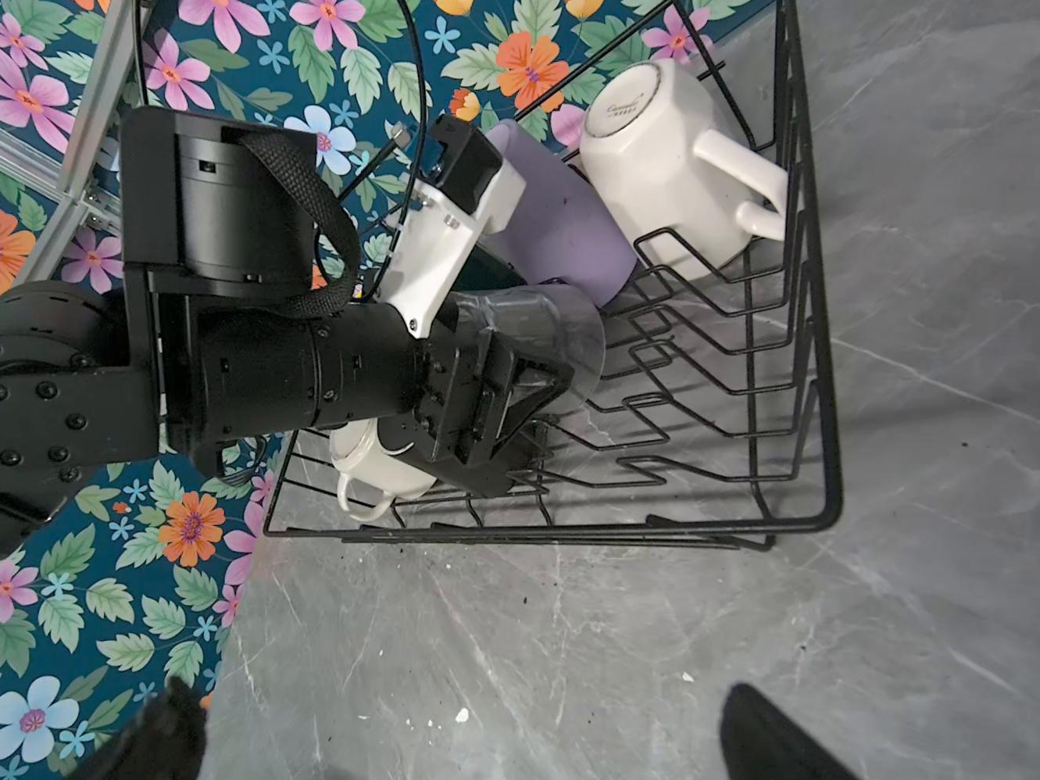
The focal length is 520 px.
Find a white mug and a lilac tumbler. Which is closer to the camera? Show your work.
White mug: at (672, 174), depth ~ 29.3 cm
Lilac tumbler: at (562, 239), depth ~ 36.5 cm
Comparison: 29.3 < 36.5
Answer: white mug
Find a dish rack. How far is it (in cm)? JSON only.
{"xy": [698, 454], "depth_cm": 33.4}
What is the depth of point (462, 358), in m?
0.254
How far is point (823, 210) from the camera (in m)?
0.333
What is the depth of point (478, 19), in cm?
50.8
